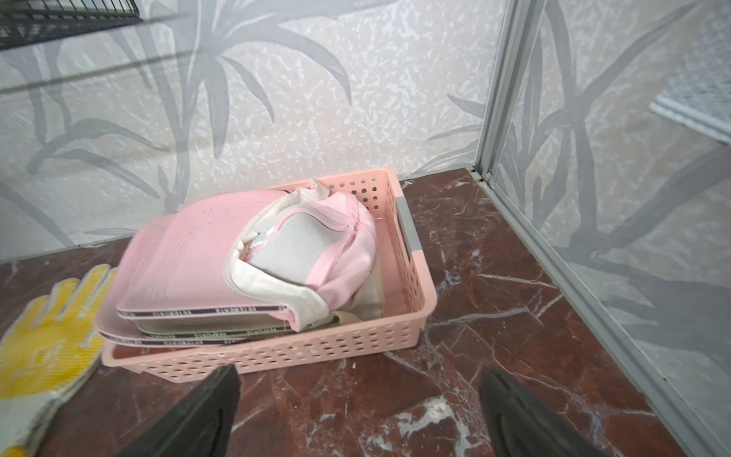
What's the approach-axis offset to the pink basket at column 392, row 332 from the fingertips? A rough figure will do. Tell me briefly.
The pink basket: 11 cm.
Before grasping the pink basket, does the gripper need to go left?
no
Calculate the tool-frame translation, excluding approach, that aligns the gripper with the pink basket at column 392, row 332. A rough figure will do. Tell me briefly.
Shift 3 cm right and 10 cm down.
